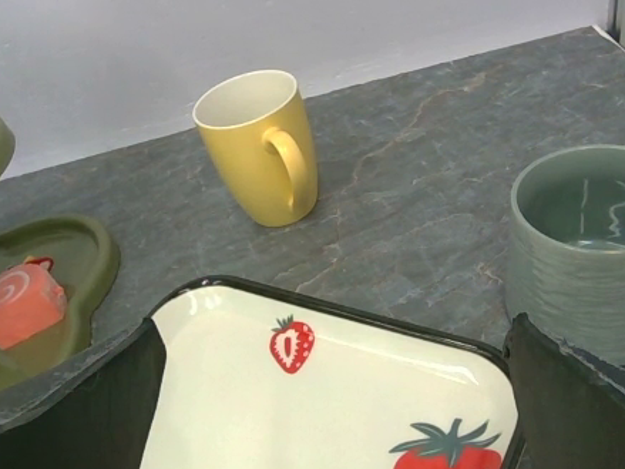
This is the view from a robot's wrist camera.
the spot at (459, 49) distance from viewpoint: 25.9 inches
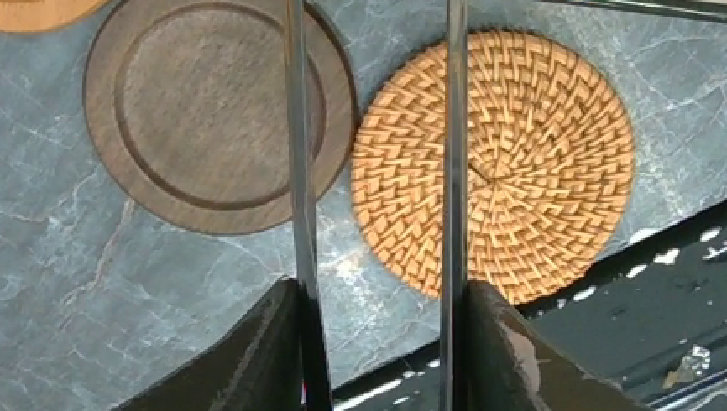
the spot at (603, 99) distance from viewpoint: 9.3 inches
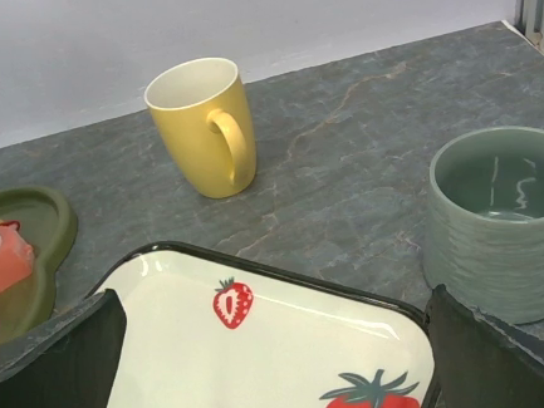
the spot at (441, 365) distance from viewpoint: 5.3 inches
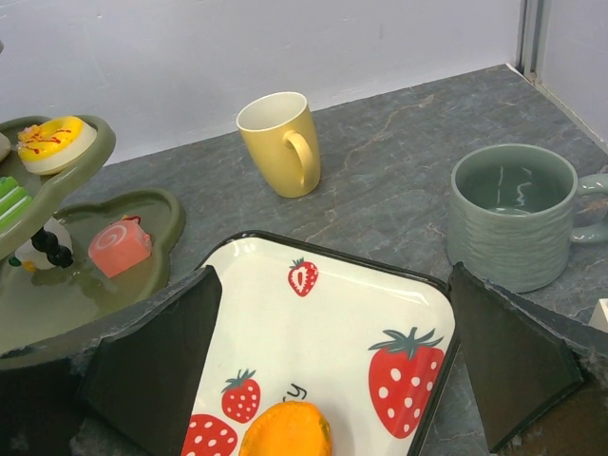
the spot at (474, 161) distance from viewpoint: 13.1 inches
